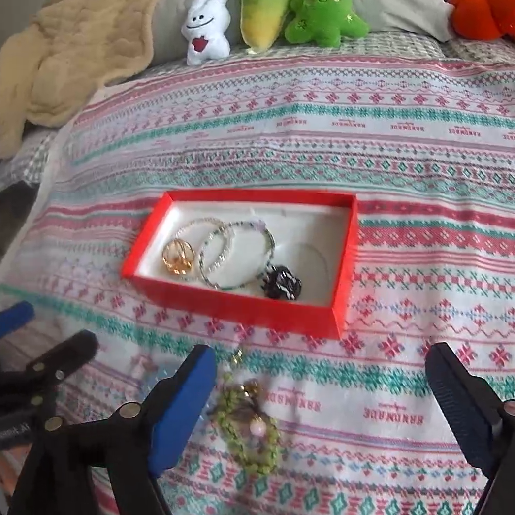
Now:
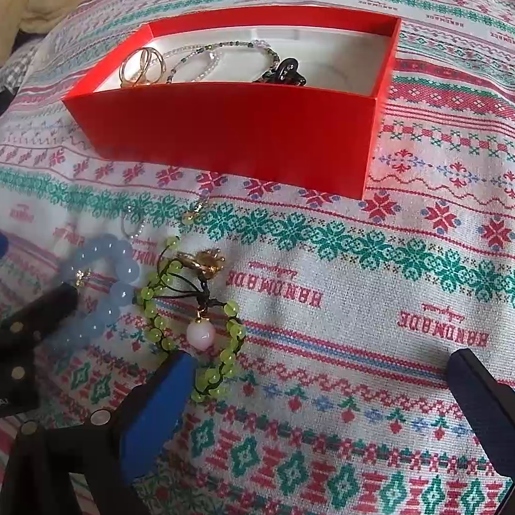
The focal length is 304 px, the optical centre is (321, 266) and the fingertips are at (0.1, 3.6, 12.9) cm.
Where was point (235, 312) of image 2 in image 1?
[272, 415]
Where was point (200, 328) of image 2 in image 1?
[257, 424]
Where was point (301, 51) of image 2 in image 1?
[289, 230]
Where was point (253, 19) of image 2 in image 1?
[250, 198]
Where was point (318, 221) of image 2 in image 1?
[314, 360]
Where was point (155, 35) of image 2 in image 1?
[175, 201]
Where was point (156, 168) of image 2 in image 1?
[202, 319]
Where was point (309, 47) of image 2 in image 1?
[295, 224]
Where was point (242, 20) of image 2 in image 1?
[242, 198]
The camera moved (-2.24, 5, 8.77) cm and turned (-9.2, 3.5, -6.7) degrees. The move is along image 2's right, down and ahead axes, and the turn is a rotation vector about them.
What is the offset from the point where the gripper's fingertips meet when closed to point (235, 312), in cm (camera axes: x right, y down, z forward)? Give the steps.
In image 1: (272, 415)
Lens distortion: too large to triangulate
Depth by eye ≈ 11.4 cm
Right of the camera = (x - centre x) × depth / focal length = (235 - 321) × 11.4 / 304 = -3.2 cm
Down from the camera = (y - centre y) × depth / focal length = (312 - 266) × 11.4 / 304 = 1.7 cm
Offset = (right, down, depth) - fingertips = (-3.2, 1.7, 11.4) - (0.1, 3.6, 12.9) = (-3.3, -1.9, -1.5) cm
Would the fingertips close on that exact spot? no
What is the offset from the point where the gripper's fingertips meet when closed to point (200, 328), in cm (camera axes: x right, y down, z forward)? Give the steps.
In image 1: (257, 424)
Lens distortion: too large to triangulate
Depth by eye ≈ 11.2 cm
Right of the camera ≈ -4.8 cm
Down from the camera ≈ 2.5 cm
Offset = (right, down, depth) - fingertips = (-4.8, 2.5, 11.2) - (0.1, 3.6, 12.9) = (-4.9, -1.1, -1.7) cm
Would the fingertips close on that exact spot? maybe
